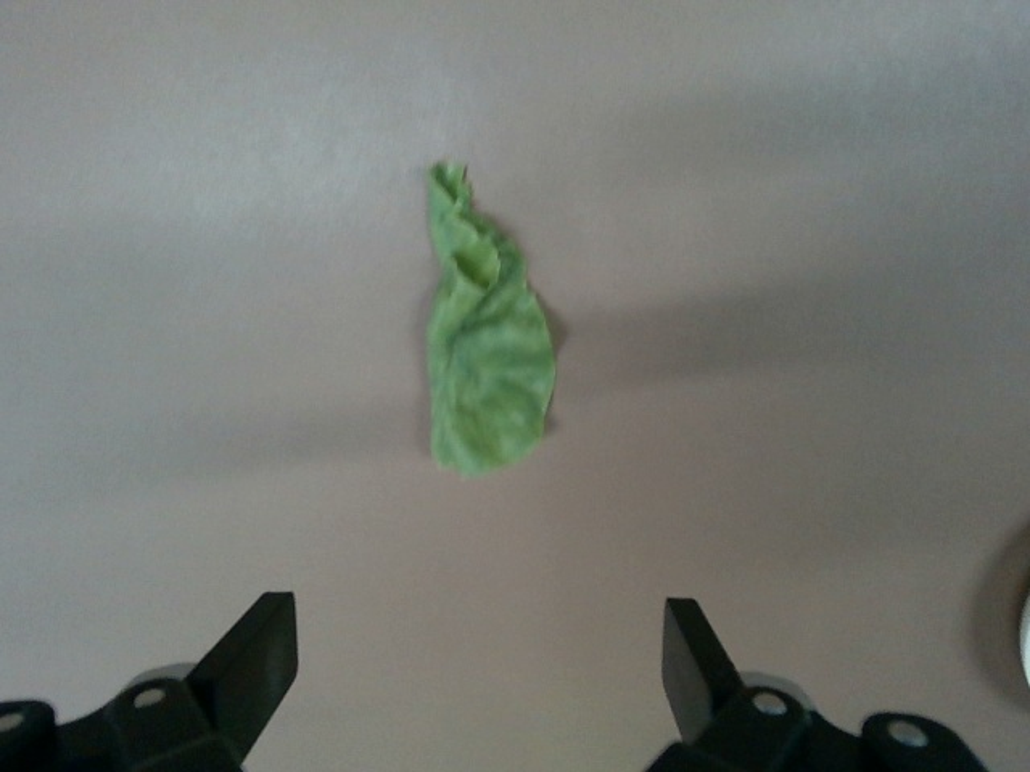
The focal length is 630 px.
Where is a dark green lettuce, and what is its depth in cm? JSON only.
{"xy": [483, 357], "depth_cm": 31.9}
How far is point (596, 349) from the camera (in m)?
0.324
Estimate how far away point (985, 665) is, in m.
0.385
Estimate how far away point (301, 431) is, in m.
0.351
